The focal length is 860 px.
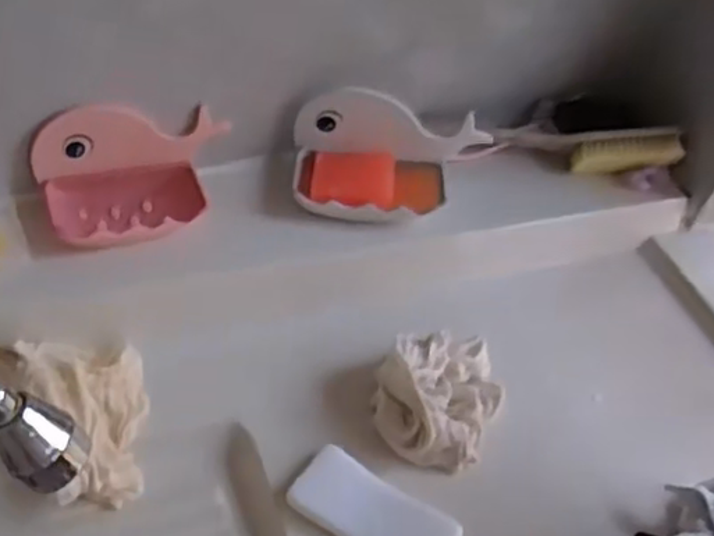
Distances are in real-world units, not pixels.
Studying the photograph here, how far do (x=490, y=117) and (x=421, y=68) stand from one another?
0.080 m

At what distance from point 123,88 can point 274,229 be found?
16.1 centimetres

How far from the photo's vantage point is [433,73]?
2.724ft

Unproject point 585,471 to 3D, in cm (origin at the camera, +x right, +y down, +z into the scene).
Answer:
(16.0, 14.6, 65.2)

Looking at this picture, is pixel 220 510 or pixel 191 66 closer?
pixel 220 510

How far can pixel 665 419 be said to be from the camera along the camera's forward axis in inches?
27.26

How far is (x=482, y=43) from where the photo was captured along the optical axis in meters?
0.821

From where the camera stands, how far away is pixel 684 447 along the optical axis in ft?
2.217

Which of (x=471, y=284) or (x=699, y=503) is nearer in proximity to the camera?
(x=699, y=503)

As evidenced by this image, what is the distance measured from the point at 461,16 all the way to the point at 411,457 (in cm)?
41.3

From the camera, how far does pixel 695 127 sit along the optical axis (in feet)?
2.621

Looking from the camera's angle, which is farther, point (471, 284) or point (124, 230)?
point (471, 284)

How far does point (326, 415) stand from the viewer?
25.39 inches

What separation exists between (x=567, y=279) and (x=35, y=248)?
437mm

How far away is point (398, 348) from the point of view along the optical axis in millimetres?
640

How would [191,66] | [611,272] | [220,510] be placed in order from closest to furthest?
1. [220,510]
2. [191,66]
3. [611,272]

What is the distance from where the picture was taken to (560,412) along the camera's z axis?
68.5 centimetres

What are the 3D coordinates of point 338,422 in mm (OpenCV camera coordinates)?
(-14, 115, 645)

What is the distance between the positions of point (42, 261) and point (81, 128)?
0.108 meters

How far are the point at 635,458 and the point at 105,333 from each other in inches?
15.79

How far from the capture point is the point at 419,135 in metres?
0.733

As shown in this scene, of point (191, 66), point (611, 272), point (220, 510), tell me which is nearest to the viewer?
point (220, 510)

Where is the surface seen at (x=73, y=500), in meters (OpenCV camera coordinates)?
(-0.195, 0.161, 0.571)
